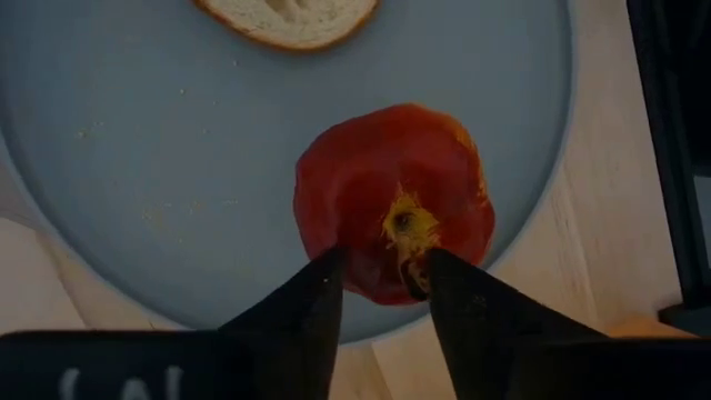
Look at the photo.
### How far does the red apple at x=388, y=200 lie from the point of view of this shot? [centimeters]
11.0 cm

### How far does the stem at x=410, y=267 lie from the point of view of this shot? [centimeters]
11.5 cm

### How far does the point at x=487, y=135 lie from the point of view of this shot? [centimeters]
18.9 cm

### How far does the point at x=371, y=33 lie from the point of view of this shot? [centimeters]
17.6 cm

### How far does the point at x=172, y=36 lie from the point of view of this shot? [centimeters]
16.5 cm

